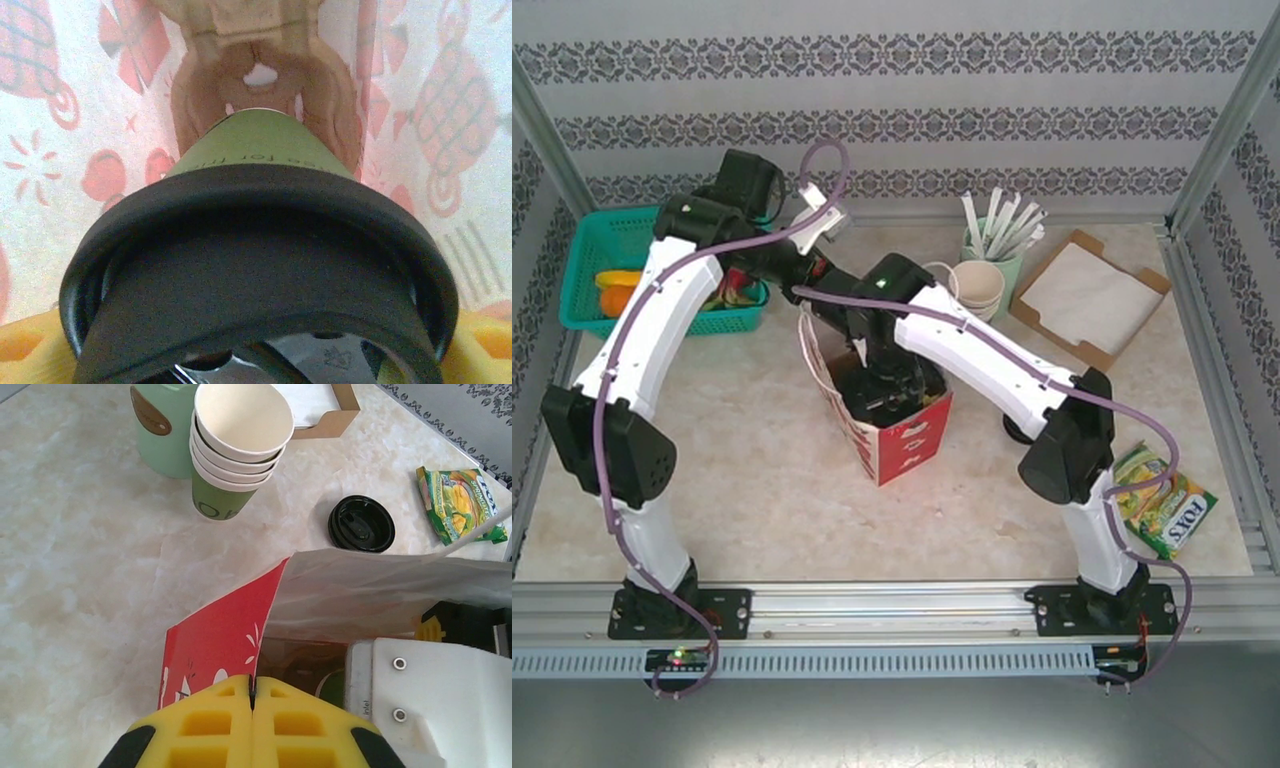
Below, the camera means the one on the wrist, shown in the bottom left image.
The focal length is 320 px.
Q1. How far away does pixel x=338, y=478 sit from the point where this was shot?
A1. ~47.9 cm

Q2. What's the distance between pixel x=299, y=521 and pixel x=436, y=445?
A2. ~33.8 cm

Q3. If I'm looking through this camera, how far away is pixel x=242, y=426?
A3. ~26.8 cm

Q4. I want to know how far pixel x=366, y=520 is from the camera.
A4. ~45.0 cm

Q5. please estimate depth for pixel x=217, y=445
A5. ~25.6 cm

